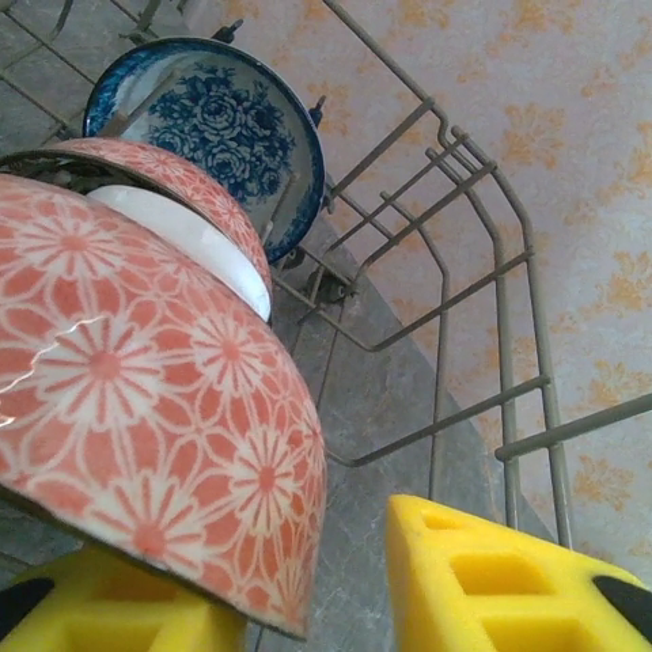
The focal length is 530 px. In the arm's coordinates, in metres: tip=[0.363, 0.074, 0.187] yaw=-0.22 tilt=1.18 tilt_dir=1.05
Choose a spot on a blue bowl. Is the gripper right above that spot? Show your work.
Blue bowl: pixel (213, 117)
Going straight down, the gripper lands at: (63, 619)
Offset right in the image ≈ -0.007 m (as if seen from straight overhead; perspective puts the point's pixel right of the landing spot)
Offset up in the image ≈ 0.227 m
Image right, in the arm's axes = (cos(yaw), sin(yaw)) = (cos(-0.22), sin(-0.22)) = (0.976, -0.218)
Image up, in the arm's axes = (-sin(yaw), cos(yaw)) = (0.218, 0.976)
Move = offset right × image right + offset up × image up = -0.007 × (0.976, -0.218) + 0.227 × (0.218, 0.976) = (0.043, 0.223) m
New position = tip + move = (0.363, 0.074) + (0.043, 0.223) = (0.406, 0.297) m
Length of the move = √(0.043² + 0.223²) = 0.227 m
Lined up (within 0.02 m)? 0.227 ≥ 0.02, so no
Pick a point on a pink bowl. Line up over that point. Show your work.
Pink bowl: pixel (84, 353)
Going straight down, the gripper lands at: (63, 619)
Offset right in the image ≈ -0.049 m (as if seen from straight overhead; perspective puts the point's pixel right of the landing spot)
Offset up in the image ≈ 0.005 m
Image right, in the arm's axes = (cos(yaw), sin(yaw)) = (cos(-0.22), sin(-0.22)) = (0.976, -0.218)
Image up, in the arm's axes = (-sin(yaw), cos(yaw)) = (0.218, 0.976)
Move = offset right × image right + offset up × image up = -0.049 × (0.976, -0.218) + 0.005 × (0.218, 0.976) = (-0.047, 0.016) m
New position = tip + move = (0.363, 0.074) + (-0.047, 0.016) = (0.316, 0.090) m
Length of the move = √((-0.047)² + 0.016²) = 0.050 m
Already lined up (within 0.02 m)? 0.050 ≥ 0.02, so no
